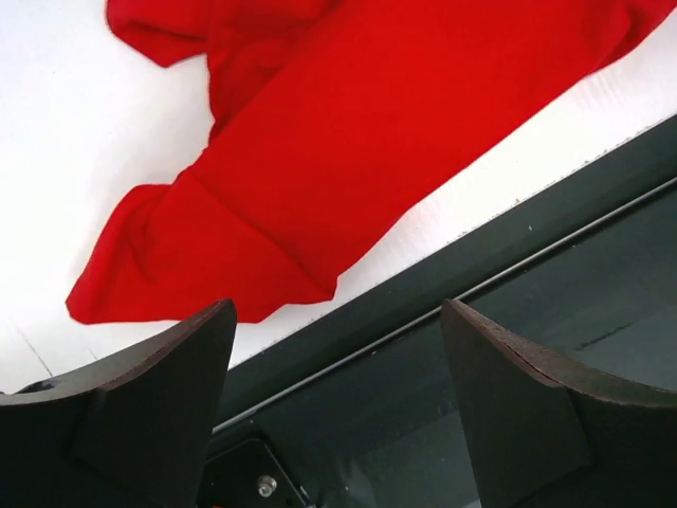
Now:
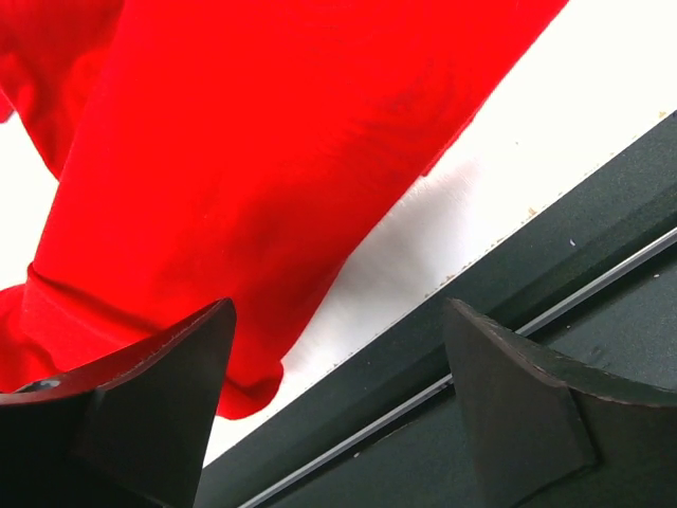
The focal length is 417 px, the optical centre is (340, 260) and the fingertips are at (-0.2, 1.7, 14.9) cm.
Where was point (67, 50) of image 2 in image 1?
[260, 37]
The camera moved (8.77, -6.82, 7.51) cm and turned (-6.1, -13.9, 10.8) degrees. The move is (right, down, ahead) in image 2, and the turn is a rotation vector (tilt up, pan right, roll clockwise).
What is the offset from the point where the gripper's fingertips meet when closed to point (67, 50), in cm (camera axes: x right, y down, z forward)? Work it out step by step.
Same point in image 1: (260, 37)
Lens distortion: small
Corrected for the turn = (260, 37) rotated by (6.1, 13.9, -10.8) degrees = (314, -5)
Shift in x = 314 − 67 = 247 px
Pixels from centre = 314 − 340 = -26 px
Depth = (focal length × move right − pixels from centre × move ahead) / shift = (417 × 8.77 − (-26) × 7.51) / 247 = (3657.09 − (-195.26)) / 247 = 3852.35 / 247 = 15.6 cm
Right of the camera ≈ -10.4 cm
Down from the camera ≈ -8.0 cm
Offset = (right, down, depth) − fingertips = (-10.4, -8.0, 15.6) − (-0.2, 1.7, 14.9) = (-10.2, -9.7, 0.7) cm
Between the fingers? no
